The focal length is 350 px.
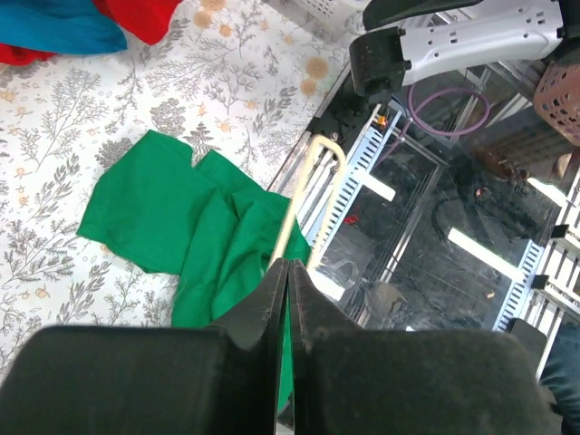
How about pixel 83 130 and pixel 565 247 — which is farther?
pixel 565 247

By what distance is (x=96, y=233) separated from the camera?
0.494 meters

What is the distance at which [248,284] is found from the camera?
48.3 centimetres

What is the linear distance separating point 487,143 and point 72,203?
2.352 feet

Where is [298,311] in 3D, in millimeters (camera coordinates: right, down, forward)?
(2, 23, 91)

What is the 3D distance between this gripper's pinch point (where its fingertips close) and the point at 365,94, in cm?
41.8

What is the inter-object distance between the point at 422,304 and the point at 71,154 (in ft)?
1.964

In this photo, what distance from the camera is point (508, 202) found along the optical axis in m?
0.664

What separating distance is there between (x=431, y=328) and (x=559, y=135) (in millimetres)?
487

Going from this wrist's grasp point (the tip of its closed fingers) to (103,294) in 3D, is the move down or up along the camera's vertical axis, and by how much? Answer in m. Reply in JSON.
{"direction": "down", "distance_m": 0.082}

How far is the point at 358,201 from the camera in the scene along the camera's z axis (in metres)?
0.594

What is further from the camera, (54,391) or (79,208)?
(79,208)

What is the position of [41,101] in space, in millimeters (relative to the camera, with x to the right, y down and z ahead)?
(-362, -173, 502)

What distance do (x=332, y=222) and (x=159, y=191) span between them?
0.881ft

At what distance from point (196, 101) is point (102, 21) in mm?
163

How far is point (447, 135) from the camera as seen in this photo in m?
0.650

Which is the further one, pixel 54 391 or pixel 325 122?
pixel 325 122

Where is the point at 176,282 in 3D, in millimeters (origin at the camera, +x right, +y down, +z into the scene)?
(-170, 88, 515)

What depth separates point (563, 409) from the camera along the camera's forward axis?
2.347 feet

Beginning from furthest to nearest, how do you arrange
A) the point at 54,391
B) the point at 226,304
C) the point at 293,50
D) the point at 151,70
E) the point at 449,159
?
the point at 449,159 → the point at 293,50 → the point at 151,70 → the point at 226,304 → the point at 54,391

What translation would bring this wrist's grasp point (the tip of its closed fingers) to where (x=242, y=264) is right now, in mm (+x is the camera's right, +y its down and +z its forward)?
(-65, 40, 341)

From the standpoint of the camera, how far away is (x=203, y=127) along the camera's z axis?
0.551 meters

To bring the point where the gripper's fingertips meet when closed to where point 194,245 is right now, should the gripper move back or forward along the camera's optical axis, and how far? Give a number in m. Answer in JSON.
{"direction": "forward", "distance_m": 0.337}

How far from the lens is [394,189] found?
2.007 ft

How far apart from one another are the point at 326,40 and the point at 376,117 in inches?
6.37

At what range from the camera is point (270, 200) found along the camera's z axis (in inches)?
21.08

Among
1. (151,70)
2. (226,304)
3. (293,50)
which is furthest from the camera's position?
(293,50)
